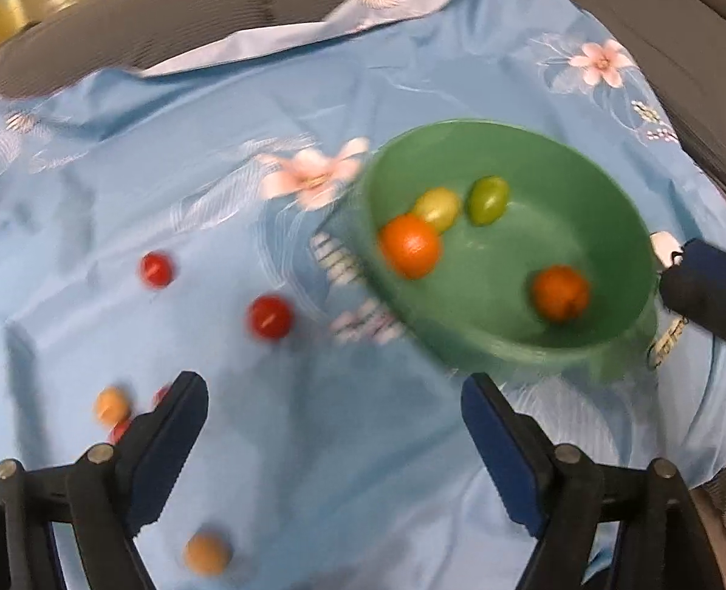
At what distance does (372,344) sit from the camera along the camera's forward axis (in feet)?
0.72

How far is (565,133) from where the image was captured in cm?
40.4

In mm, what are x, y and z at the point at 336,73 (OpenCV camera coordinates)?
(-32, -299, 439)

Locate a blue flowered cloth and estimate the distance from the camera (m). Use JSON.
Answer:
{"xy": [156, 155], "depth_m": 0.358}

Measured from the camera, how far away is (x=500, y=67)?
50.2 centimetres

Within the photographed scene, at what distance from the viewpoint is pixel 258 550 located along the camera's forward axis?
0.17 m

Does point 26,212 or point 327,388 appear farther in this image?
point 26,212

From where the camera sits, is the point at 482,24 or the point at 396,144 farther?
the point at 482,24

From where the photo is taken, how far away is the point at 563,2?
0.46 m

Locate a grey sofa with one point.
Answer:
[703,33]

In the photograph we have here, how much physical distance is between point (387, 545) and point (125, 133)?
0.54 metres

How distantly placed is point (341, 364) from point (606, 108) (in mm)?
561

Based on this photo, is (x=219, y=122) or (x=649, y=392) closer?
(x=649, y=392)

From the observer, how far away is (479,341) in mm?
163

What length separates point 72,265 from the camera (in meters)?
0.24

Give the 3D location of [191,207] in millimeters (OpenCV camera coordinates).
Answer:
(-140, -71, 278)

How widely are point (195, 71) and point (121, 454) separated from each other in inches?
20.88

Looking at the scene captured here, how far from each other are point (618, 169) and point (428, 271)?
0.34 metres

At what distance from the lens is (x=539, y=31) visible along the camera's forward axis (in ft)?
1.61
